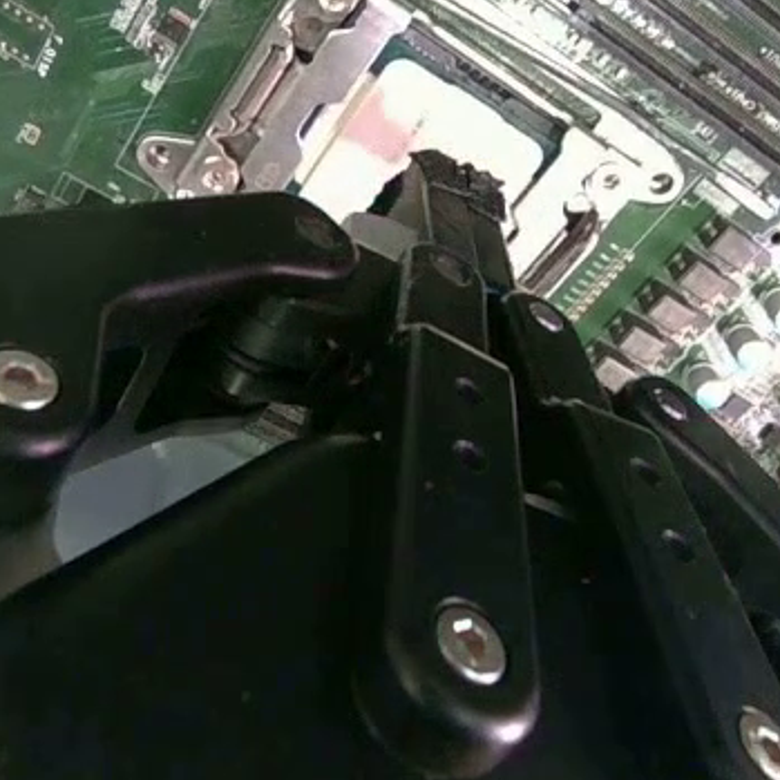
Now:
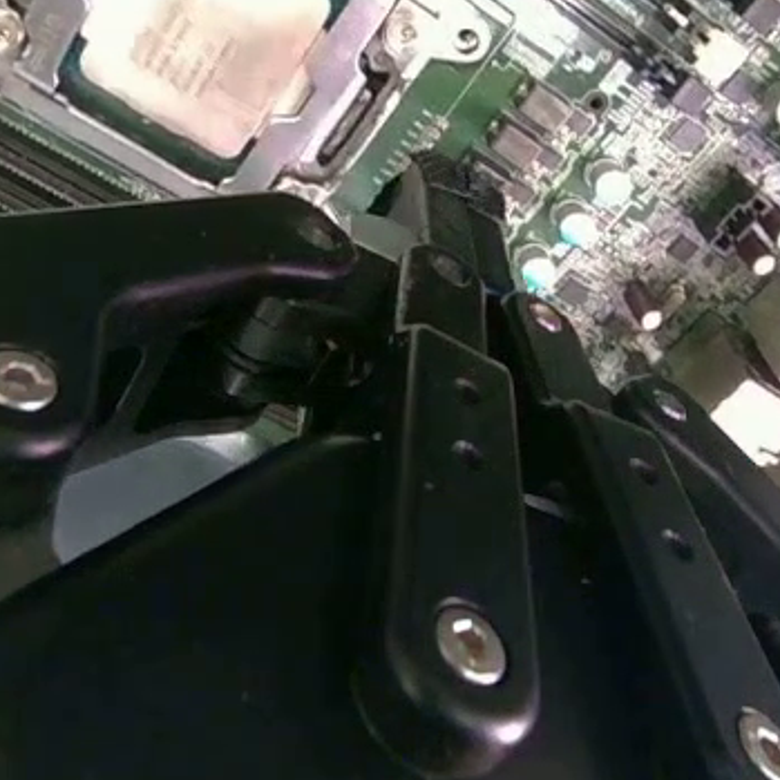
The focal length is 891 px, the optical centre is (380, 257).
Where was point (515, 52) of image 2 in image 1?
[705, 192]
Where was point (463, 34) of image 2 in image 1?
[659, 177]
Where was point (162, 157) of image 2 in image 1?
hidden
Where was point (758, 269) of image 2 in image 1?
out of view
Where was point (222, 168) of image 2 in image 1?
hidden
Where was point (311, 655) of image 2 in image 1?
on the gripper
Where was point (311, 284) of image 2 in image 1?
on the gripper
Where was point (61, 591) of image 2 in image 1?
on the gripper
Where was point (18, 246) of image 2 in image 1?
on the gripper
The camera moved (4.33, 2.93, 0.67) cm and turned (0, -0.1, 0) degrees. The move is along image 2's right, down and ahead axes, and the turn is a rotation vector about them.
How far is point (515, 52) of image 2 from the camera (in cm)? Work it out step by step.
Match in image 1: (705, 192)
Lens distortion: small
Without the rotation = (705, 192) rotated by (0, 0.1, 0) degrees = (707, 192)
Disparity in x = 707 - 515 = 192 px
Pixels from centre = 707 - 380 = 327 px
Depth = (focal length * move right - pixels from centre * move ahead) / disparity = (891 * 4.33 - 327 * 0.67) / 192 = (3858.03 - 219.09) / 192 = 3638.94 / 192 = 19.0 cm
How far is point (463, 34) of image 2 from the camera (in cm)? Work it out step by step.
Match in image 1: (659, 177)
Lens distortion: small
Without the rotation = (659, 177) rotated by (0, 0.1, 0) degrees = (661, 177)
Disparity in x = 661 - 463 = 198 px
Pixels from centre = 661 - 380 = 281 px
Depth = (focal length * move right - pixels from centre * move ahead) / disparity = (891 * 4.33 - 281 * 0.67) / 198 = (3858.03 - 188.27) / 198 = 3669.76 / 198 = 18.5 cm
